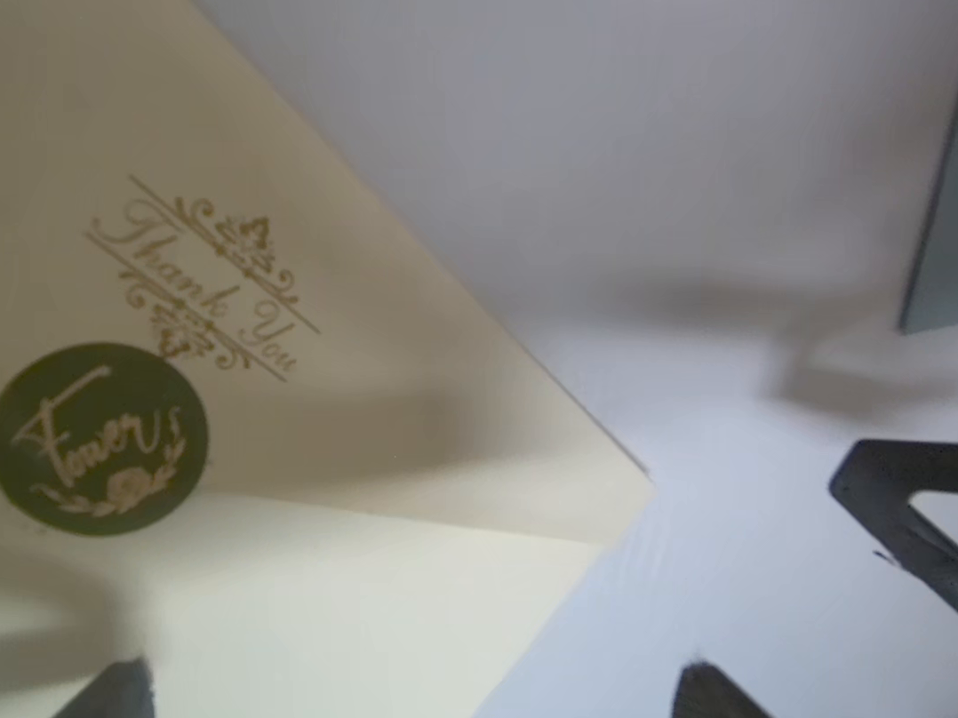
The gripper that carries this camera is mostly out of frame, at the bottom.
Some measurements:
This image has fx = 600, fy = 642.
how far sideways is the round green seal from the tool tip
For the round green seal: 1.9 inches left.
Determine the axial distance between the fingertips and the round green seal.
0.6 inches or so.
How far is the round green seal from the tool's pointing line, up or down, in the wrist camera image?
Just 1.4 inches up.
